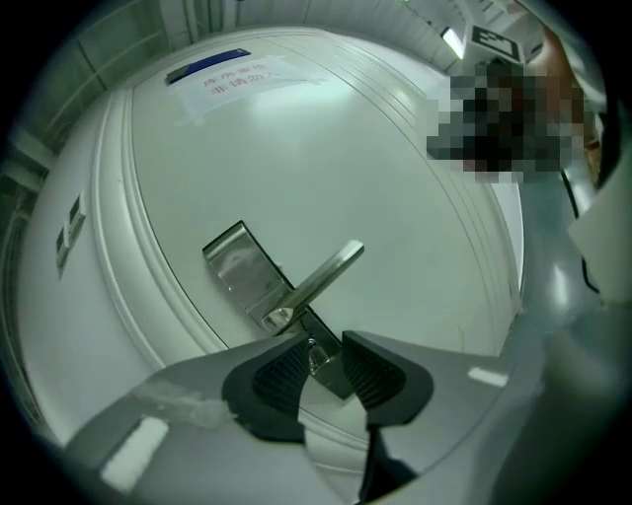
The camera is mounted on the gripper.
front-most of pixel (421, 132), pixel (307, 190): pixel (307, 190)
pixel (372, 221) distance to camera: 9.5 inches
pixel (368, 118) vs pixel (314, 376) nearer: pixel (314, 376)
straight-line distance pixel (307, 190) to pixel (314, 376): 11.3 inches
range pixel (438, 243) to pixel (224, 170): 17.1 inches
measured distance pixel (372, 221) to pixel (368, 118): 10.1 inches
pixel (224, 170) depth from viewpoint: 7.6 inches
